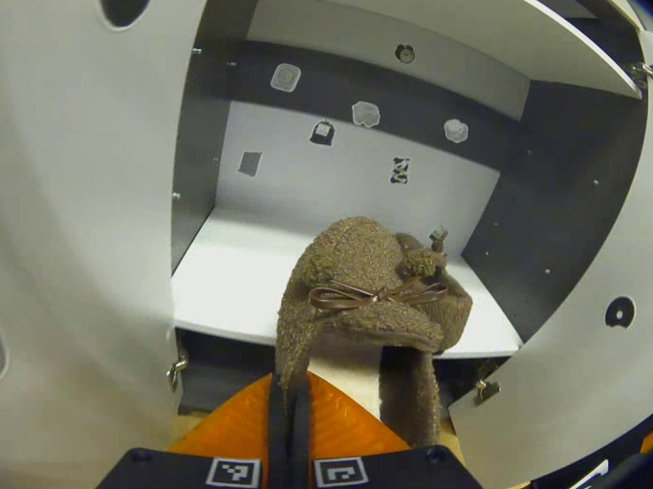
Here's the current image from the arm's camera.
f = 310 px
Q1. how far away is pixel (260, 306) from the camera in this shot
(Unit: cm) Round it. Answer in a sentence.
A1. It's roughly 34 centimeters from the lens.

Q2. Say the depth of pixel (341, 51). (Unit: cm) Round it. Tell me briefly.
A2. 37 centimeters or so.

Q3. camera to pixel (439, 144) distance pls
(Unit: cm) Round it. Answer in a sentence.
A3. It's 47 centimeters away.

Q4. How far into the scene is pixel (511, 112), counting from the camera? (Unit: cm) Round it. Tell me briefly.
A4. 43 centimeters, roughly.

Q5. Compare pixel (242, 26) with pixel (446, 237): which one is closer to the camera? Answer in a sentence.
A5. Pixel (242, 26) is closest.

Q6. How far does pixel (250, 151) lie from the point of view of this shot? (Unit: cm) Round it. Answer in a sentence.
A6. Pixel (250, 151) sits about 46 centimeters away.

